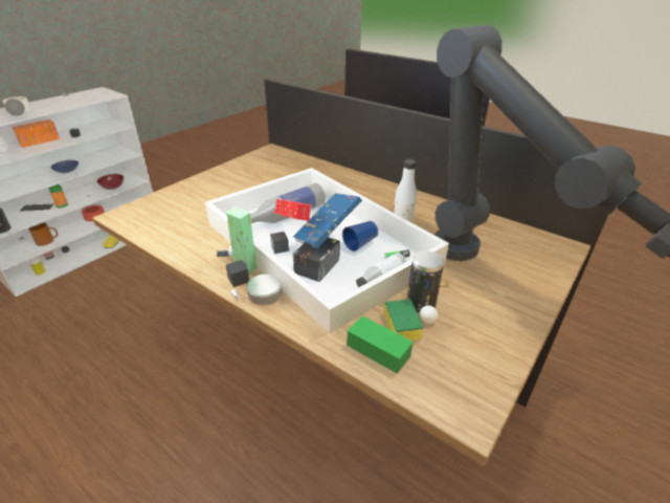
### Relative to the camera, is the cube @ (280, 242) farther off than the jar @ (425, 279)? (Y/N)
Y

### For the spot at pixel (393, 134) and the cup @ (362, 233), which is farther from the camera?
the spot at pixel (393, 134)

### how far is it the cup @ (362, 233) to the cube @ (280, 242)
about 0.23 m

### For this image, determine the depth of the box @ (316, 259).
about 1.08 m

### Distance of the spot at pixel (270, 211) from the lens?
about 1.29 m

